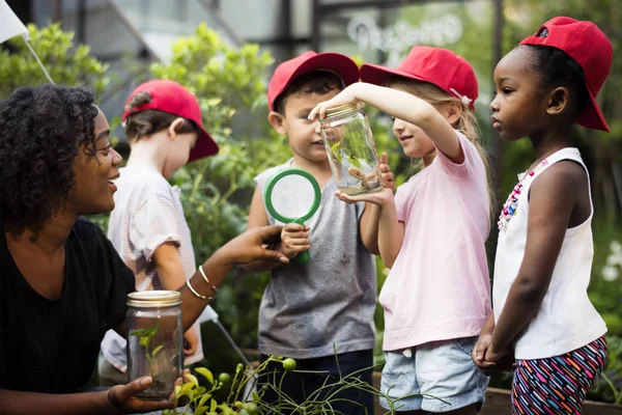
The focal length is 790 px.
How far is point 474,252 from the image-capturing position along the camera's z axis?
2287 mm

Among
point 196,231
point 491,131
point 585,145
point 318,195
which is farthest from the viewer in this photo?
point 585,145

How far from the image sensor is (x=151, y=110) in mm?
2951

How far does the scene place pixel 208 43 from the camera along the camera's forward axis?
4773 mm

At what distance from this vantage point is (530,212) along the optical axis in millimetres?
1955

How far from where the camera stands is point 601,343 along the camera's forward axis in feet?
6.54

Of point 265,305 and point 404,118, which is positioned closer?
point 404,118

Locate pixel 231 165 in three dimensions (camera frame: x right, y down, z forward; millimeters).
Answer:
(-402, -213, 4031)

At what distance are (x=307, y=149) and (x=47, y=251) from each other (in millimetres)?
983

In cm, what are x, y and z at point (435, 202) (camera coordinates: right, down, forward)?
(36, -1, 232)

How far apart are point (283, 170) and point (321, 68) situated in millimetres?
477

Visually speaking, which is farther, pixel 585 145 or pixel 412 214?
pixel 585 145

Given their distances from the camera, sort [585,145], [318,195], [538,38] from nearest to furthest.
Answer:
[538,38], [318,195], [585,145]

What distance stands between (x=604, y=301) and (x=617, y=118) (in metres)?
3.94

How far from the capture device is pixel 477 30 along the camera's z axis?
6434 millimetres

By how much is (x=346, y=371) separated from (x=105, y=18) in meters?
5.11

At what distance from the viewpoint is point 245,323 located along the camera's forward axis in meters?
4.41

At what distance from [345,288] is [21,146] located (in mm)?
1179

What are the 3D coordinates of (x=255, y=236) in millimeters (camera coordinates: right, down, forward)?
(-171, 88, 2451)

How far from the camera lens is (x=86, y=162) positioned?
2014mm

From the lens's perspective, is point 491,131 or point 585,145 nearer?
point 491,131

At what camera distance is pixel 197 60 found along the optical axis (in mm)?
4820

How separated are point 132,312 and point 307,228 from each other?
0.86 metres
